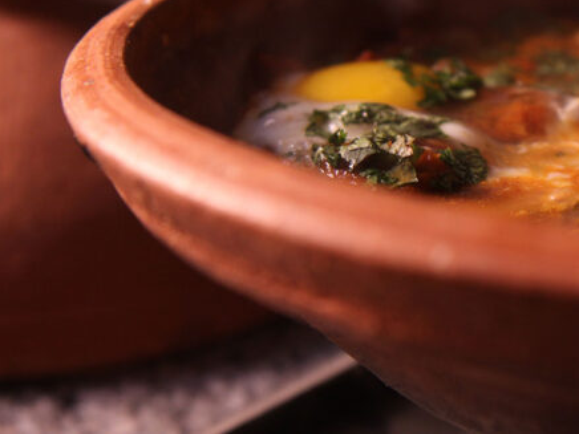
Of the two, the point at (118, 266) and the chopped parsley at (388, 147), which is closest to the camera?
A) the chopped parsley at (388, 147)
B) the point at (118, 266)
A
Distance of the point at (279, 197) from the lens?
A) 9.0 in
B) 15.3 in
A
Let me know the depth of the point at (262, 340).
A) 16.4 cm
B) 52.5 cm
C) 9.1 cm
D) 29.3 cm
B
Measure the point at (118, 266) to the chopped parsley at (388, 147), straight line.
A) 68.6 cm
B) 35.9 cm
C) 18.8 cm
C
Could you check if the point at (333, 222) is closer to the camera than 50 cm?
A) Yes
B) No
A
